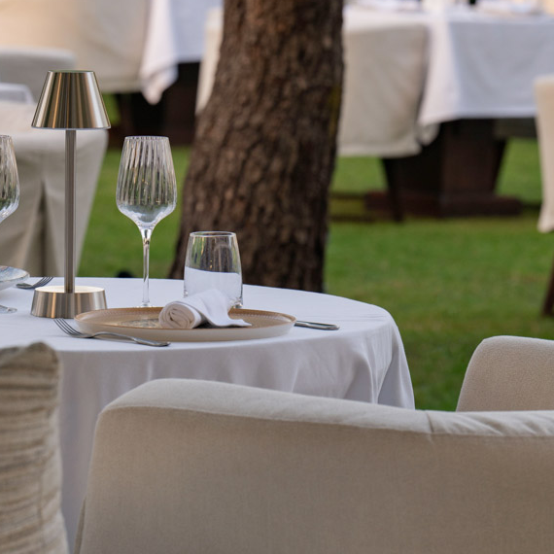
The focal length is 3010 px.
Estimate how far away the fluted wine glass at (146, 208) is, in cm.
466.4
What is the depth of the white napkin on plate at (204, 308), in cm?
431.6
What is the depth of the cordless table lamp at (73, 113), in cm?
454.7
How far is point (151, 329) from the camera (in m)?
4.31
